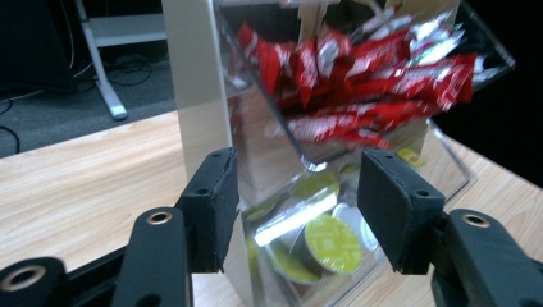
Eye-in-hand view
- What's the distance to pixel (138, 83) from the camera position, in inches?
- Approximately 70.0 inches
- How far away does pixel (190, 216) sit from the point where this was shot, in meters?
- Approximately 0.072 meters
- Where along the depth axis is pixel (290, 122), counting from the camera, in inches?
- Approximately 5.8 inches
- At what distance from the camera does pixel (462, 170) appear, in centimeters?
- Approximately 31.3 centimeters
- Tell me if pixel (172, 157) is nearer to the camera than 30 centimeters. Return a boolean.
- False
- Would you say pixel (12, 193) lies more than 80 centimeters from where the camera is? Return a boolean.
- False
